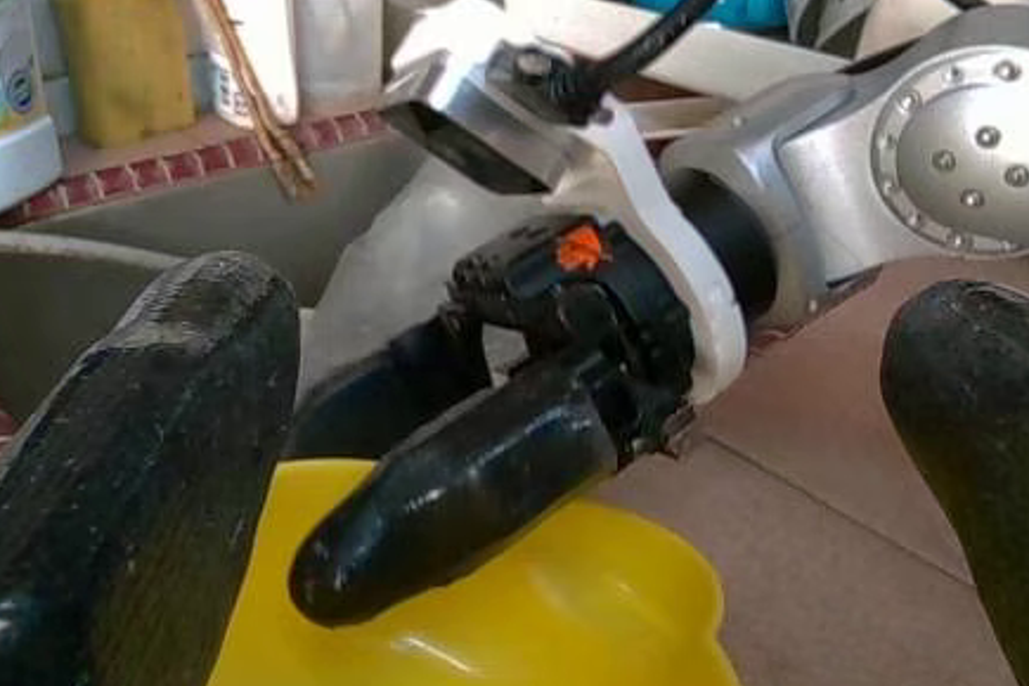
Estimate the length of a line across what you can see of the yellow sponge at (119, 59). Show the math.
Physical size ≈ 6.6 cm
Endpoints: (70, 70), (186, 45)
Size in pixels = √((186 − 70)² + (70 − 45)²) = 119 px
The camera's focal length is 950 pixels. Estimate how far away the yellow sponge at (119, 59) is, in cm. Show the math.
Distance = focal length × physical size ÷ size in pixels = 950 × 6.6 ÷ 119 = 52.7 cm
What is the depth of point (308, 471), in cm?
19.9
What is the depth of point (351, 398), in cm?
26.0
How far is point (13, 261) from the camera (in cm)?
47.0
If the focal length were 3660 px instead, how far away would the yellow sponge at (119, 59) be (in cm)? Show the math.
Distance = focal length × physical size ÷ size in pixels = 3660 × 6.6 ÷ 119 = 203.0 cm
